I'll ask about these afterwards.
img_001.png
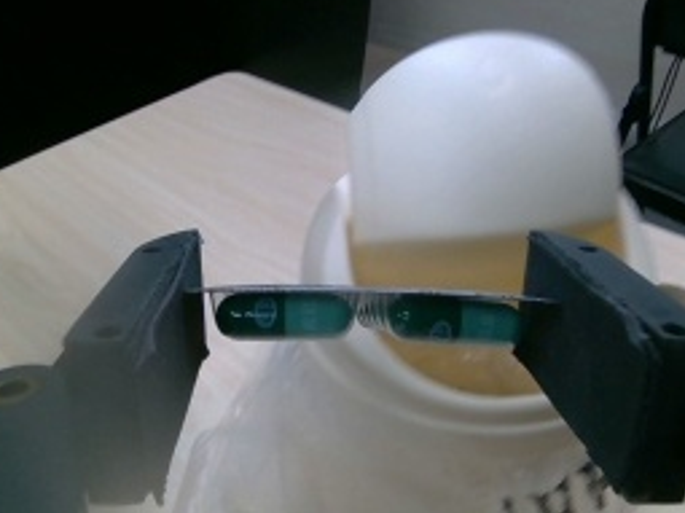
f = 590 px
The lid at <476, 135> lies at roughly 185 millimeters from the camera.
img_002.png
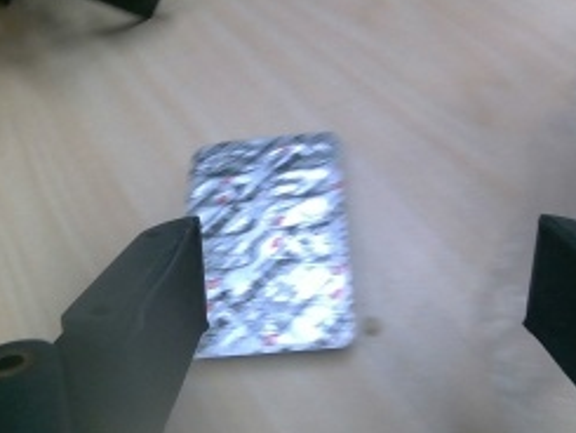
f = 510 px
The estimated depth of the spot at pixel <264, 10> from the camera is 262 millimeters.
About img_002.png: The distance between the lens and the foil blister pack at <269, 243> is 183 millimeters.
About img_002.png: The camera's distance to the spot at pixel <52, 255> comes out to 204 millimeters.
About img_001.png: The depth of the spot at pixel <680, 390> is 72 millimeters.
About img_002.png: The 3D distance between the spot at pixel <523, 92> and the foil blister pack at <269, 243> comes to 123 millimeters.
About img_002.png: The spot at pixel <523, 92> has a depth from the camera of 205 millimeters.
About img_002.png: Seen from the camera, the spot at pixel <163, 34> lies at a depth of 265 millimeters.
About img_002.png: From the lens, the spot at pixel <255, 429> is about 157 millimeters away.
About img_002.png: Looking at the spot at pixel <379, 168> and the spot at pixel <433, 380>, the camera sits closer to the spot at pixel <433, 380>.
